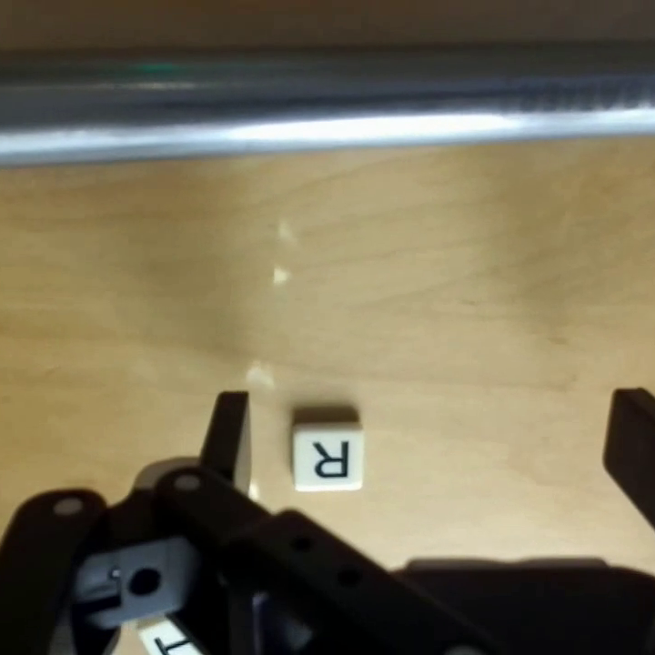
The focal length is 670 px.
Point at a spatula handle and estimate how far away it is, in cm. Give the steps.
Position in the image: (347, 102)
Opposite edges: (408, 47), (409, 143)
Apparent span = sqrt((409 - 408)^2 + (143 - 47)^2) = 96 px
Physical span ≈ 1.8 cm
Distance = focal length * physical span / apparent span = 670 * 1.8 / 96 = 12.6 cm
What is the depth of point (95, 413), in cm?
16.9
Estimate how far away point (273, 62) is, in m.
0.127
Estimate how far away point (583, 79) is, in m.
0.128
